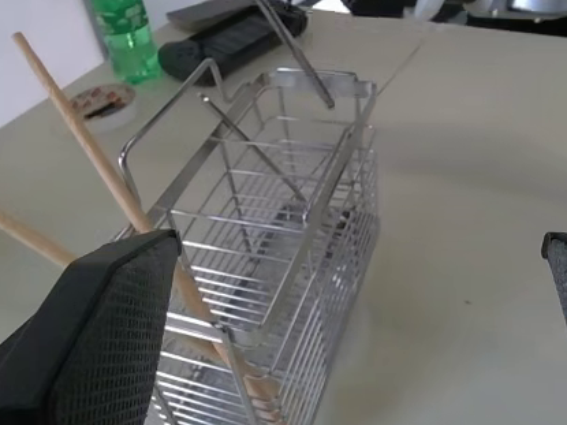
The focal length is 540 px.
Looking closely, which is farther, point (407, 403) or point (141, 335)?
point (407, 403)

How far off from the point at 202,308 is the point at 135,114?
45.3 cm

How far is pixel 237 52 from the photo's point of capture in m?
0.692

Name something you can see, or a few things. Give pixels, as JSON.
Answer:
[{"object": "basket", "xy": [272, 290]}, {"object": "spoon handle", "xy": [279, 23]}]

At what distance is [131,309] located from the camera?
0.265 feet

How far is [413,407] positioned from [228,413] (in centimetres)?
11.2

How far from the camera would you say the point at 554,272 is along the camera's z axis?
0.098m

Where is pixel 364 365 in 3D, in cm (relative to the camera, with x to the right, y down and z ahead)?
(5.2, 9.9, 34.7)

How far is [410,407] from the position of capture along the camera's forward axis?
12.60 inches

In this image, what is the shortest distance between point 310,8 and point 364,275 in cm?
55.3

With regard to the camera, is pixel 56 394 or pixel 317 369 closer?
pixel 56 394

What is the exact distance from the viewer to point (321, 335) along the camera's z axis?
0.325 m

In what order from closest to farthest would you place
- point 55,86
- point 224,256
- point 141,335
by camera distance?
point 141,335 → point 55,86 → point 224,256

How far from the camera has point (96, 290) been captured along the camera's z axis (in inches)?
2.83

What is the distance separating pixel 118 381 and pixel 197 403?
0.765 feet

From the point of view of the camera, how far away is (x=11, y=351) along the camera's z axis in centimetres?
6.4

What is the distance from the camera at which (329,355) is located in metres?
0.341

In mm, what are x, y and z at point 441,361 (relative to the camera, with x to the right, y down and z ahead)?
(100, 95, 339)
